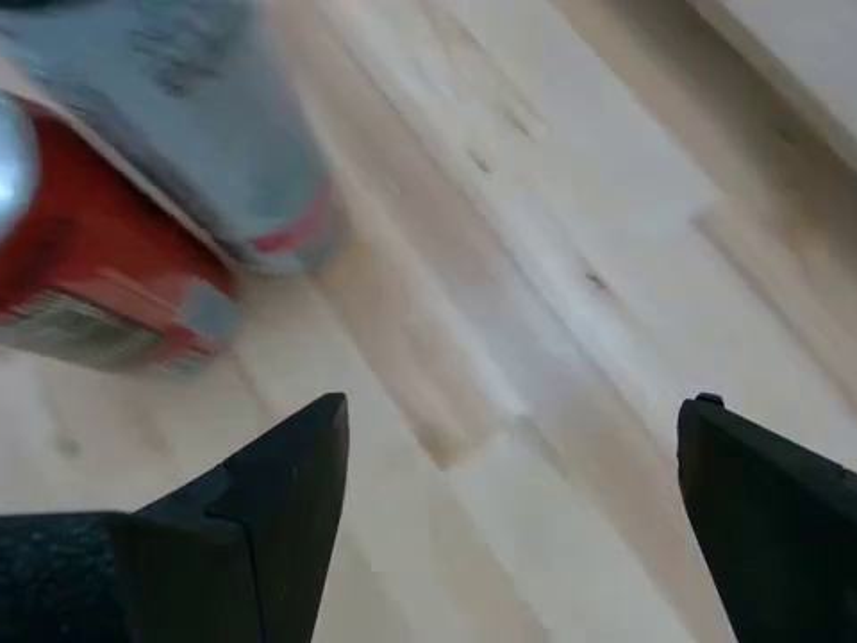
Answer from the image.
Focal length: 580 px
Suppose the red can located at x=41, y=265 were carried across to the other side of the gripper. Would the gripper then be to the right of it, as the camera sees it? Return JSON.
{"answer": "no"}
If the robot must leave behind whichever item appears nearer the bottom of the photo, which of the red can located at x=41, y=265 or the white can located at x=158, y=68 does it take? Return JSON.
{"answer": "the white can"}
